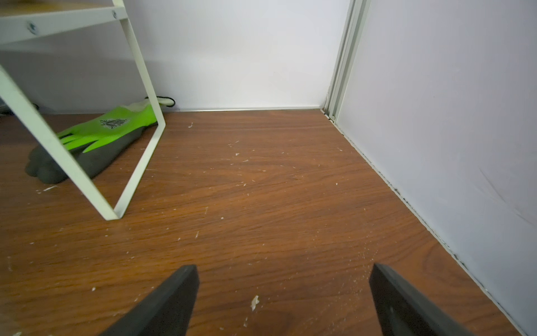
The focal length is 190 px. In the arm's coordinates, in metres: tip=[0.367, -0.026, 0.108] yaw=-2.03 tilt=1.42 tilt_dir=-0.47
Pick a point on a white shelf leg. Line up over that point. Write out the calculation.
White shelf leg: at (62, 155)
Where the gripper would land: below the image
Error right in the image ≈ -0.184 m
Error up in the image ≈ 0.085 m
Image right, in the arm's axes = (cos(yaw), sin(yaw)) = (cos(-2.03), sin(-2.03)) = (-0.443, -0.896)
Image up, in the arm's axes = (-sin(yaw), cos(yaw)) = (0.896, -0.443)
Move = error right · image right + error up · image up = -0.184 · (-0.443, -0.896) + 0.085 · (0.896, -0.443) = (0.158, 0.127) m
New position = tip + move = (0.367, -0.026) + (0.158, 0.127) = (0.525, 0.101) m
Distance to move = √(0.158² + 0.127²) = 0.203 m
Lined up before the move (within 0.02 m)? 0.203 ≥ 0.02, so no
